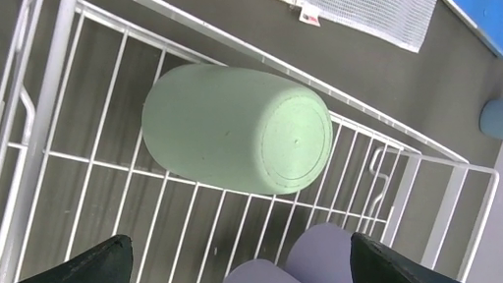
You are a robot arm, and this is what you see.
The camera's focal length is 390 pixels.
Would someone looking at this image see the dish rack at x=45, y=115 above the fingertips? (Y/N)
Y
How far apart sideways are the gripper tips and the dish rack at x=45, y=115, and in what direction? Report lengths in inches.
left 2.6 inches
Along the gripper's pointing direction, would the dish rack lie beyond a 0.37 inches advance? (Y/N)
Y
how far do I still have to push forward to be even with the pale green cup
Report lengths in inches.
about 2.0 inches
